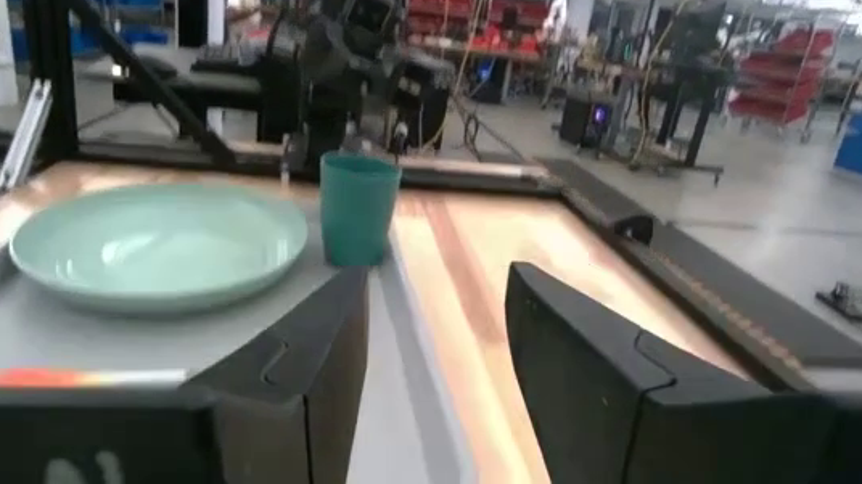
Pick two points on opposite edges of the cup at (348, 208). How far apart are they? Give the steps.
Physical size ≈ 7.1 cm
Endpoints: (320, 208), (393, 208)
Size in the image = 393 - 320 = 73 px
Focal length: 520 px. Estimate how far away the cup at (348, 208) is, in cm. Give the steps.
Distance = focal length * physical size / size in the image = 520 * 7.1 / 73 = 50.6 cm
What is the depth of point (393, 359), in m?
0.392
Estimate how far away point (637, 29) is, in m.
4.867
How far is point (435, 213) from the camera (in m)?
0.700
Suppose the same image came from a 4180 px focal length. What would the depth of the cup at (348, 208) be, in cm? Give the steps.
Distance = focal length * physical size / size in the image = 4180 * 7.1 / 73 = 406.5 cm
